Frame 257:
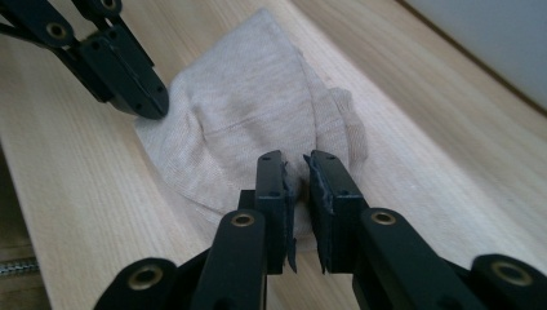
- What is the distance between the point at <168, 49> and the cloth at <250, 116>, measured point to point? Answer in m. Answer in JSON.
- {"answer_m": 0.09}
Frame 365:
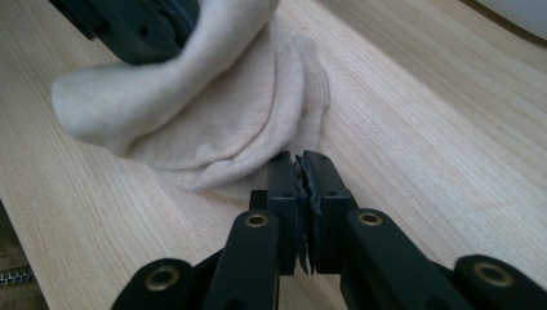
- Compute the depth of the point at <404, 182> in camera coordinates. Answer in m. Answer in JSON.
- {"answer_m": 0.11}
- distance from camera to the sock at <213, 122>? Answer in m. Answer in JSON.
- {"answer_m": 0.09}
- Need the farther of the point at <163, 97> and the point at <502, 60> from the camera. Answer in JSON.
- {"answer": "point at <502, 60>"}
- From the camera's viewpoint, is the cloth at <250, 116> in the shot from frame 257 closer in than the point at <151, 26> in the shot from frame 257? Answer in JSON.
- {"answer": true}
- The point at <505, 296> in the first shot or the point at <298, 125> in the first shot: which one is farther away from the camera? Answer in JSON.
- {"answer": "point at <298, 125> in the first shot"}
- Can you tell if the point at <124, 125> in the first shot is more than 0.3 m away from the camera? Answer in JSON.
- {"answer": false}
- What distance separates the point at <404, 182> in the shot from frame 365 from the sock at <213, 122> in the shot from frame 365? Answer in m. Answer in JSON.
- {"answer_m": 0.08}
